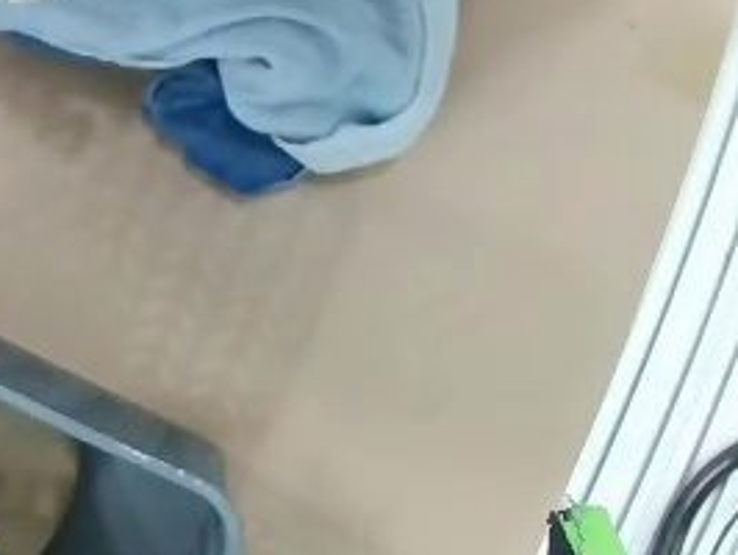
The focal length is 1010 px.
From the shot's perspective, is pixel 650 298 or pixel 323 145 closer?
pixel 323 145

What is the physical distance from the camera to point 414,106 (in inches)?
16.15

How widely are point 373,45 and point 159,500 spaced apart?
232 millimetres

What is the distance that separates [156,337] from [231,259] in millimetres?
51

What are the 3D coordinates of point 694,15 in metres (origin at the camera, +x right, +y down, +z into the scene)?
(0.168, -0.129, 0.484)

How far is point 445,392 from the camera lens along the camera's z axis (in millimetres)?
476

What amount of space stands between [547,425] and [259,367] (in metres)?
0.14

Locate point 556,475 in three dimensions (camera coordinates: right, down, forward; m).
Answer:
(0.093, 0.097, 0.483)

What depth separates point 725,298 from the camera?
0.64m

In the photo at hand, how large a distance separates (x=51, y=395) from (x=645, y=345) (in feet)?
1.32

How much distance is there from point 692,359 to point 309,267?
0.30 metres

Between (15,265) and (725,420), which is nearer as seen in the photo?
(15,265)

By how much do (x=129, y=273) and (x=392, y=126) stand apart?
14.5 centimetres

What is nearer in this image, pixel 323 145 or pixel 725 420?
pixel 323 145

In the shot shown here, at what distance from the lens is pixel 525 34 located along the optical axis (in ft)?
1.56

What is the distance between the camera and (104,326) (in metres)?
0.46

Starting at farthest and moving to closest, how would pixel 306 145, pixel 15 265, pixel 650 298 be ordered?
1. pixel 650 298
2. pixel 15 265
3. pixel 306 145

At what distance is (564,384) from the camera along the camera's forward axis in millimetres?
482

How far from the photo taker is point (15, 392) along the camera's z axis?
335 mm

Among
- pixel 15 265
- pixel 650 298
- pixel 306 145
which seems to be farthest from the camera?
pixel 650 298

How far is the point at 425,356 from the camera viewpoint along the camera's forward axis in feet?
1.56

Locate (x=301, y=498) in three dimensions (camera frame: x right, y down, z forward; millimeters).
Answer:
(-31, 105, 471)

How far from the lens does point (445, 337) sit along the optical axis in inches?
18.72
